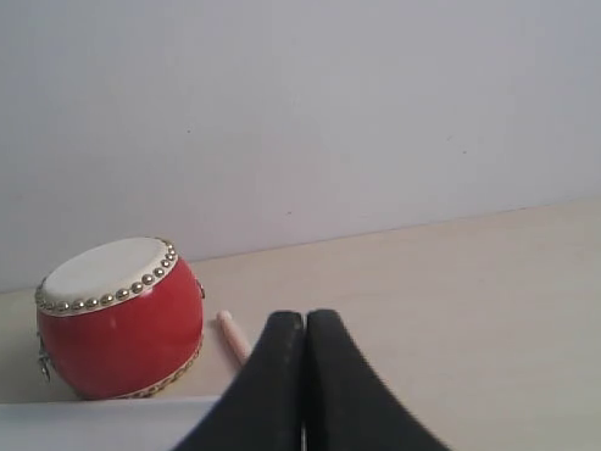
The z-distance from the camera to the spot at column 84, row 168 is 27.3 in.
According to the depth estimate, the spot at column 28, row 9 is 24.1 in from the camera.
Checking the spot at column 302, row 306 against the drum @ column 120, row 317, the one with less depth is the drum @ column 120, row 317.
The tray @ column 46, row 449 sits 19.3 in from the camera.
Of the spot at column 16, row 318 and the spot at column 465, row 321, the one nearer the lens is the spot at column 465, row 321.
